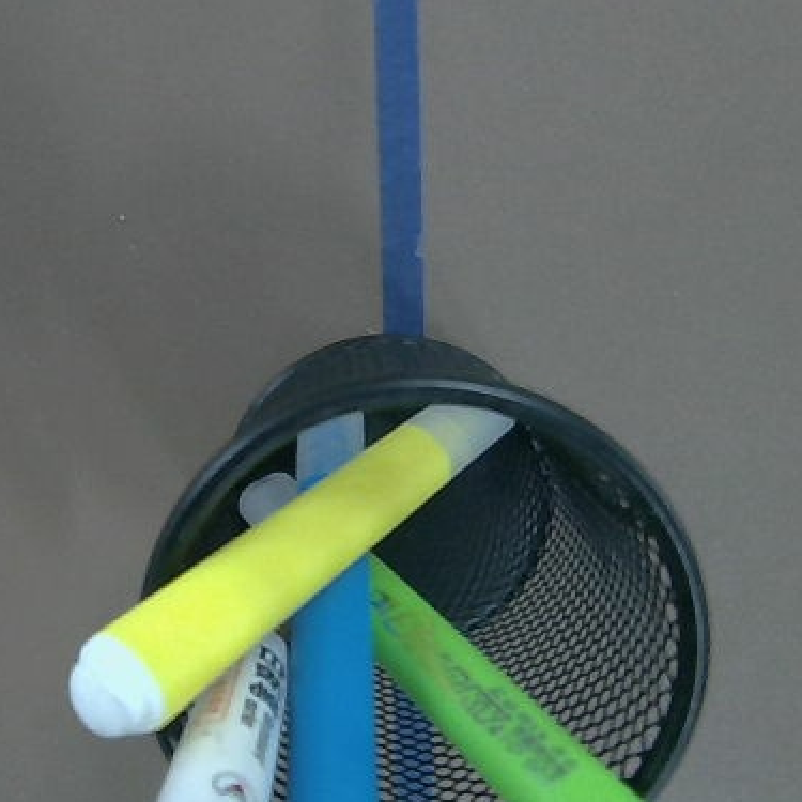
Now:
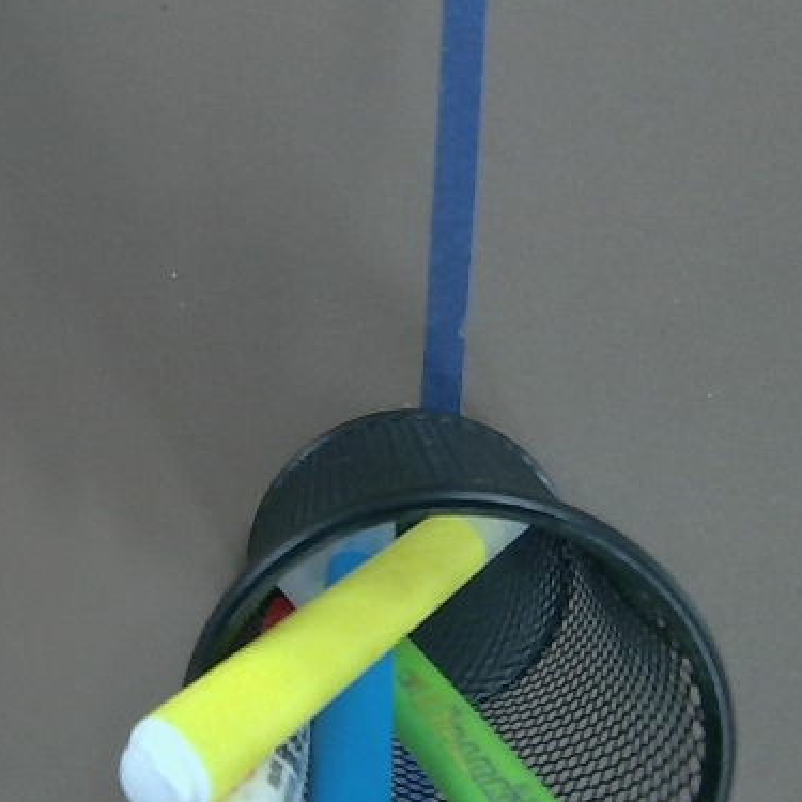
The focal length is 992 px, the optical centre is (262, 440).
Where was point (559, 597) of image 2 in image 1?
[540, 515]
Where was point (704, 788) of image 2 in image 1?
[682, 669]
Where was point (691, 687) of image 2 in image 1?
[661, 567]
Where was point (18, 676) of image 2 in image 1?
[2, 642]
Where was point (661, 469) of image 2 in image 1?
[634, 375]
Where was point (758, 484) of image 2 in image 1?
[734, 382]
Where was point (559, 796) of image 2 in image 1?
[547, 707]
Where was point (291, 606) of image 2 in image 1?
[249, 526]
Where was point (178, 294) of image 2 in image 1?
[128, 237]
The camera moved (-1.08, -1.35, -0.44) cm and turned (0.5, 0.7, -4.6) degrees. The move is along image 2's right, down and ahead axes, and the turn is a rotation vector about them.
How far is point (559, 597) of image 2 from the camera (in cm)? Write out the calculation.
In image 1: (540, 515)
Lens distortion: small
With the camera's turn undone = (540, 515) rotated by (-0.5, -0.7, 4.6) degrees = (520, 545)
Disparity in y = 545 - 597 = -52 px
Pixels from centre = 545 - 440 = 105 px
Depth = (focal length * move down - pixels from centre * move ahead) / disparity = (992 * (-1.35) - 105 * (-0.44)) / (-52) = (-1339.2 - (-46.2)) / (-52) = -1293 / (-52) = 24.9 cm
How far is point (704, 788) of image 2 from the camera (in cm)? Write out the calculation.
In image 1: (682, 669)
Lens distortion: small
With the camera's turn undone = (682, 669) rotated by (-0.5, -0.7, 4.6) degrees = (649, 709)
Disparity in y = 709 - 788 = -79 px
Pixels from centre = 709 - 440 = 269 px
Depth = (focal length * move down - pixels from centre * move ahead) / disparity = (992 * (-1.35) - 269 * (-0.44)) / (-79) = (-1339.2 - (-118.36)) / (-79) = -1220.84 / (-79) = 15.5 cm
